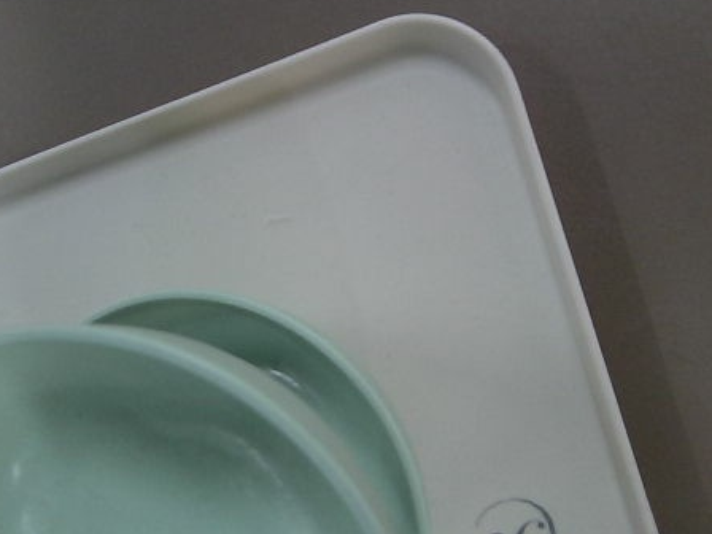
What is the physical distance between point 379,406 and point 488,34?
0.411 ft

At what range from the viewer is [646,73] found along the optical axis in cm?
22.2

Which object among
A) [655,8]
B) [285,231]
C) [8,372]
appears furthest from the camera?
[285,231]

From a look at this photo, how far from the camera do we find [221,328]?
25.5 centimetres

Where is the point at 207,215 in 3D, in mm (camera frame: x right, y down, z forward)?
(-53, -18, 259)

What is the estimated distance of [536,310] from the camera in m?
0.231

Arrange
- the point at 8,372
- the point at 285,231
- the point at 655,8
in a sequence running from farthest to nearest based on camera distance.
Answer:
the point at 285,231 > the point at 655,8 > the point at 8,372

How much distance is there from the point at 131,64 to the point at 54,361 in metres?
0.126

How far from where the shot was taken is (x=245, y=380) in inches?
7.82

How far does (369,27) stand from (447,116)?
3.8cm

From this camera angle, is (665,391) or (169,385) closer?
(169,385)

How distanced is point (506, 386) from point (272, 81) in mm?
127

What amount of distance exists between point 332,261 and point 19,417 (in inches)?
4.15

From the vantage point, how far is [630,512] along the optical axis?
225mm

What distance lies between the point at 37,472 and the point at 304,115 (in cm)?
13.6

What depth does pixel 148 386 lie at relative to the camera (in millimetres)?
194

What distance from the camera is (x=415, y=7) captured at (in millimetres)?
239

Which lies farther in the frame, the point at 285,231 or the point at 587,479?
the point at 285,231

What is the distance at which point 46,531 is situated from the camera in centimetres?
19.9

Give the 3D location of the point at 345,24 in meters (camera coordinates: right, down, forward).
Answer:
(-0.003, -0.082, 0.245)

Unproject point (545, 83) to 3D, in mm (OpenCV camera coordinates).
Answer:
(60, -58, 230)

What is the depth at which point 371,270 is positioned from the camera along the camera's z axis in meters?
0.244

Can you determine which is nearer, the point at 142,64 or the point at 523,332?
the point at 523,332
